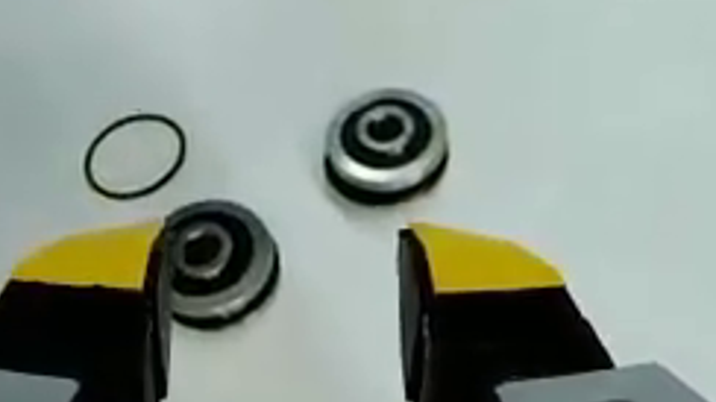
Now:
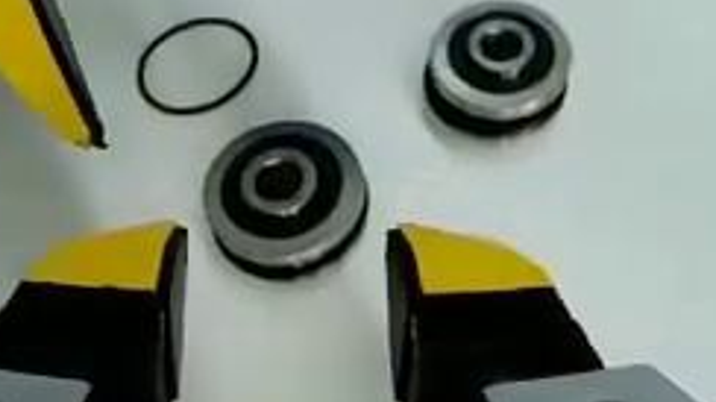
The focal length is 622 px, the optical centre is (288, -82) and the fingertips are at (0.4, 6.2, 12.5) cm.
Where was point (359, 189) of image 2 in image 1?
[269, 253]
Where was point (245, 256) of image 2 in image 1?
[178, 310]
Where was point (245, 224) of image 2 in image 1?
[176, 284]
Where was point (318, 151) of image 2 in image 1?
[234, 224]
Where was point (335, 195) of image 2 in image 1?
[248, 260]
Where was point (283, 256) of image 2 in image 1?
[211, 308]
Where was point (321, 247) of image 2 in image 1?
[241, 299]
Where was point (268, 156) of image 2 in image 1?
[193, 230]
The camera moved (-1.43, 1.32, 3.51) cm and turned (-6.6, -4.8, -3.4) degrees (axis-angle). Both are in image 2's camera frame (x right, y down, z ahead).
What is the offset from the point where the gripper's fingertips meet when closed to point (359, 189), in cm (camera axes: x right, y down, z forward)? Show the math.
Match in image 1: (269, 253)
Lens distortion: too large to triangulate
Depth ≈ 14.2 cm
Right of the camera ≈ 1.7 cm
Down from the camera ≈ 6.7 cm
From the fingertips = (right, down, depth) - fingertips = (1.7, 6.7, 14.2) - (0.4, 6.2, 12.5) = (1.3, 0.5, 1.7) cm
Between the fingers? no
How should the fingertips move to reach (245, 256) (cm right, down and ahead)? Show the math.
Match in image 1: (178, 310)
Lens distortion: too large to triangulate
Depth ≈ 13.6 cm
Right of the camera ≈ -1.1 cm
Down from the camera ≈ 8.3 cm
From the fingertips = (right, down, depth) - fingertips = (-1.1, 8.3, 13.6) - (0.4, 6.2, 12.5) = (-1.5, 2.1, 1.1) cm
Between the fingers? no
